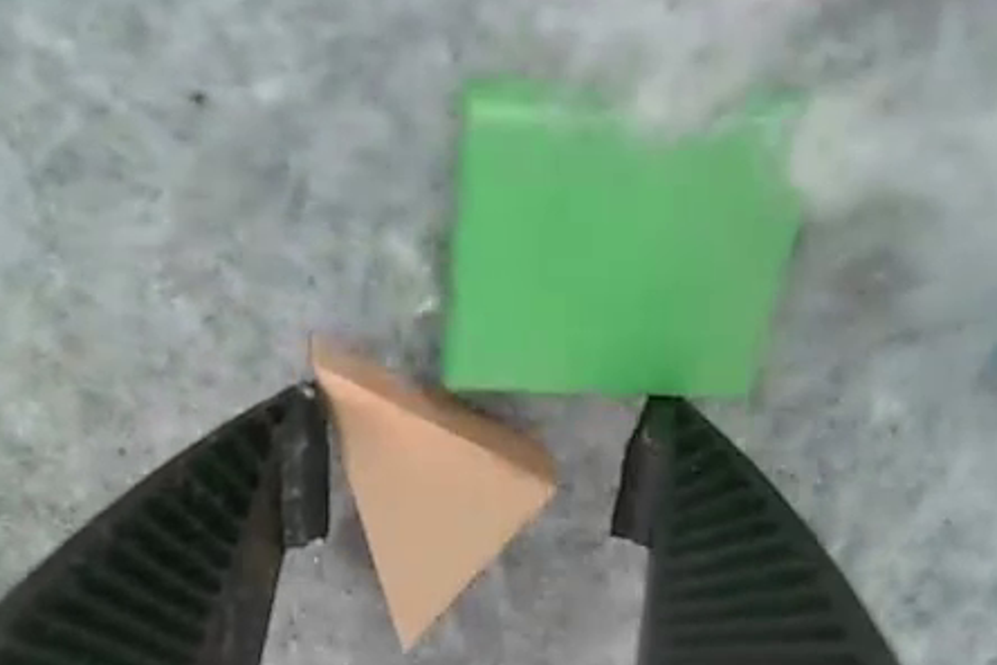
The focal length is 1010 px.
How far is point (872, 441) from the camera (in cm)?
13.0
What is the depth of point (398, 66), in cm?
10.7
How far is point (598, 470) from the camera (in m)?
0.132
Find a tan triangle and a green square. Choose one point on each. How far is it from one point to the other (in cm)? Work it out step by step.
Tan triangle: pixel (432, 495), depth: about 12.3 cm
Green square: pixel (616, 248), depth: about 10.7 cm
Difference in the image plane: about 3.6 cm
Depth difference = 12.3 - 10.7 = 1.6 cm
Total distance = sqrt(difference in the image plane^2 + depth difference^2) = sqrt(3.6^2 + 1.6^2) = 3.9 cm
